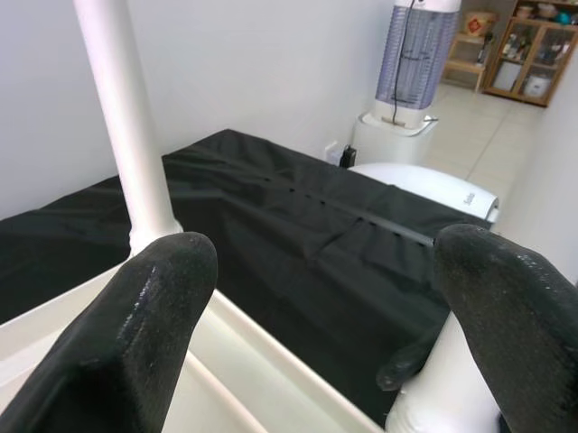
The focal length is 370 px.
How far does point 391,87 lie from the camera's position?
129.3cm

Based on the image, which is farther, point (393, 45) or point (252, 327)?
point (393, 45)

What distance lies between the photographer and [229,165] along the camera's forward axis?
0.635m

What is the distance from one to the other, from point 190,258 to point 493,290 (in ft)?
0.217

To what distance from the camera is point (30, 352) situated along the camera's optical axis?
0.283 m

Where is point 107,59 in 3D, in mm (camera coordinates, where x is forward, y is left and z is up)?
(249, 127, 104)

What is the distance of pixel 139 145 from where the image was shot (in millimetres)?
296

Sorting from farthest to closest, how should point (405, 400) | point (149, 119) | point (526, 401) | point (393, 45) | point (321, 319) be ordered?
point (393, 45), point (321, 319), point (149, 119), point (405, 400), point (526, 401)

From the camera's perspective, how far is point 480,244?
85 mm

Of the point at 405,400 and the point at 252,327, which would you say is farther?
the point at 252,327

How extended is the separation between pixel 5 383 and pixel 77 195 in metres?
0.295

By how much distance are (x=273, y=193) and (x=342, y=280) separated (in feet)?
0.646

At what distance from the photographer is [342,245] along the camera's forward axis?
475mm

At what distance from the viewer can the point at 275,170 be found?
0.627m

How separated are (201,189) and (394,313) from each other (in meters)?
0.329

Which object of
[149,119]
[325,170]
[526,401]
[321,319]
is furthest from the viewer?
[325,170]

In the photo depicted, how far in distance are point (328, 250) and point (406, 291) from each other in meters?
0.105

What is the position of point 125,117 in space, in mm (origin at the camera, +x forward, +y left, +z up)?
(276, 127, 72)

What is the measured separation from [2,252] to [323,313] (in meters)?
0.356

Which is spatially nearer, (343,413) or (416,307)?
(343,413)

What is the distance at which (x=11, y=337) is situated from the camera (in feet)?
0.941

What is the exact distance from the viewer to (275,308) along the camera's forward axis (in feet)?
1.267

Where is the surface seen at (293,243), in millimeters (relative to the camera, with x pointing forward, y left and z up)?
(472, 3, -37)
